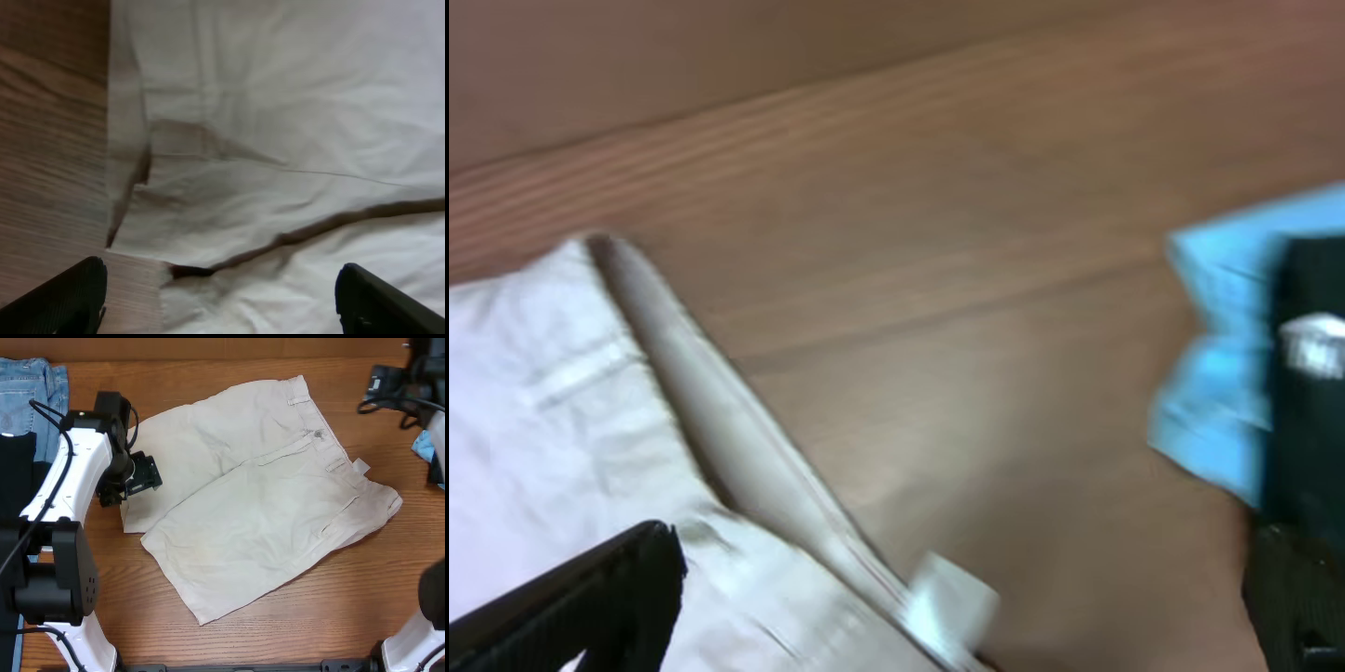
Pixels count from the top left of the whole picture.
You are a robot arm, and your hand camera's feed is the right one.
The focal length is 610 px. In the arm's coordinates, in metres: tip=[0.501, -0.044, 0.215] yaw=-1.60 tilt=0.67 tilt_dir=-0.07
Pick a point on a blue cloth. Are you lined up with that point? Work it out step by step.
Blue cloth: pixel (1211, 401)
Going straight down, the gripper lands at: (950, 502)
Error right in the picture ≈ 0.130 m
Error up in the picture ≈ 0.050 m
Picture right, in the arm's axes = (cos(yaw), sin(yaw)) = (cos(-1.60), sin(-1.60)) = (-0.029, -1.000)
Picture up, in the arm's axes = (-sin(yaw), cos(yaw)) = (1.000, -0.029)
Move = error right × picture right + error up × picture up = 0.130 × (-0.029, -1.000) + 0.050 × (1.000, -0.029) = (0.046, -0.131) m
New position = tip + move = (0.501, -0.044) + (0.046, -0.131) = (0.547, -0.175) m
Length of the move = √(0.046² + (-0.131)²) = 0.139 m
Lined up (within 0.02 m)? 0.139 ≥ 0.02, so no
